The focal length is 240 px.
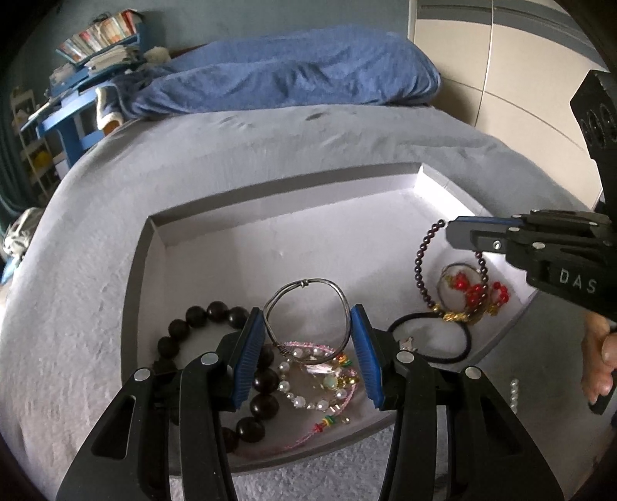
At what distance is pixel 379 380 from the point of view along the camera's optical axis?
2.75 inches

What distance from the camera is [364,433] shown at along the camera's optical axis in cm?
7.6

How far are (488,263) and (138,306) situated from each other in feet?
0.94

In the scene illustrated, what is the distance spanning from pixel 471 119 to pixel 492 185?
1288 millimetres

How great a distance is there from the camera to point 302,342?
128 millimetres

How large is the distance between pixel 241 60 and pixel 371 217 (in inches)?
38.41

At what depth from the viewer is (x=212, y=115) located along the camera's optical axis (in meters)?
0.61

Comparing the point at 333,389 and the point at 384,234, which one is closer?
the point at 333,389

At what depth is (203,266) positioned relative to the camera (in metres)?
0.18

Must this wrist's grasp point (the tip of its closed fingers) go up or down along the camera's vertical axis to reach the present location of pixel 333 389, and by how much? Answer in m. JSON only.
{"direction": "down", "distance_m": 0.036}

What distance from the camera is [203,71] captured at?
62.6 centimetres

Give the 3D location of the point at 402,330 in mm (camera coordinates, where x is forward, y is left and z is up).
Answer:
(140, -61, -49)

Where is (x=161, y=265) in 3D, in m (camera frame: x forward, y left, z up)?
(0.172, 0.123, -0.009)

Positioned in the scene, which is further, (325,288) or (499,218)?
(325,288)

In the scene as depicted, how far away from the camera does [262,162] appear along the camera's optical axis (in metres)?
0.32

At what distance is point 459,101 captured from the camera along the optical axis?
1.09m

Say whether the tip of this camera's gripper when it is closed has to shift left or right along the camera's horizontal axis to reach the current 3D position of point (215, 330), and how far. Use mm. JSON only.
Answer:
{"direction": "left", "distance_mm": 60}

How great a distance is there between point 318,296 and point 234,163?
0.25 m

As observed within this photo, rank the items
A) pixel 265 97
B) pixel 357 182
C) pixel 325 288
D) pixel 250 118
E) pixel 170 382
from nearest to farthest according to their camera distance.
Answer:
1. pixel 170 382
2. pixel 325 288
3. pixel 357 182
4. pixel 250 118
5. pixel 265 97

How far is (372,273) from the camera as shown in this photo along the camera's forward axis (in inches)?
6.88

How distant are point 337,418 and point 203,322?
0.10 metres

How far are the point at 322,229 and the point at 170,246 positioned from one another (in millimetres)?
139

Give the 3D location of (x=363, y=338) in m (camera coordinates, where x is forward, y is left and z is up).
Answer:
(0.094, -0.023, -0.035)

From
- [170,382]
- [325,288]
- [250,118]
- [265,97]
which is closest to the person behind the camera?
[170,382]

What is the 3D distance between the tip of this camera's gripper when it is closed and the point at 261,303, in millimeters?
41

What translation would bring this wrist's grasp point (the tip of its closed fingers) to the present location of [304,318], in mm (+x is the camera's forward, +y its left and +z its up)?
(18, 2, -6)

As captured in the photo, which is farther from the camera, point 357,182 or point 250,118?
point 250,118
